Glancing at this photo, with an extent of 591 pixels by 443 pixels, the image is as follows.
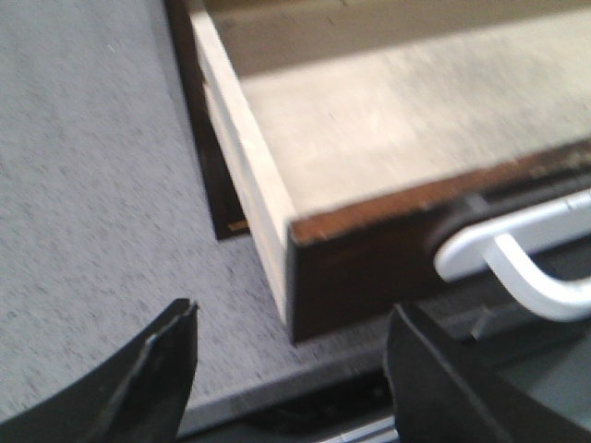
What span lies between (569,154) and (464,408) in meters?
0.12

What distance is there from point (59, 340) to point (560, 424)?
0.31m

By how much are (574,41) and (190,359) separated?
1.141 ft

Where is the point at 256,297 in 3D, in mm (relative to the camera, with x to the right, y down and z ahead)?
(-29, 68, 327)

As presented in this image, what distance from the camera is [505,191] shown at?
15.5cm

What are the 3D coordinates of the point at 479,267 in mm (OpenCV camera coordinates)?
(73, 26, 183)

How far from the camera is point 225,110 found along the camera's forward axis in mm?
207

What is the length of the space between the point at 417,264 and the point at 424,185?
0.04 metres

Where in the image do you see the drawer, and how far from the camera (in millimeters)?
(369,268), 161 millimeters

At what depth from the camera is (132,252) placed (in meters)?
0.35

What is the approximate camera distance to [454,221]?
0.16m

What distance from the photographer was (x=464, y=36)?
1.086 ft

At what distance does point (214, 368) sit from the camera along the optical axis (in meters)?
0.29

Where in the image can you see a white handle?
(517, 250)

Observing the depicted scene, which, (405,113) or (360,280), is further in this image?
(405,113)

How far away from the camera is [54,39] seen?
553 mm

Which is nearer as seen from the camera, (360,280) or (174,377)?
(174,377)

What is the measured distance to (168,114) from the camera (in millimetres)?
461

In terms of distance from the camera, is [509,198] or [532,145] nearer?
[509,198]
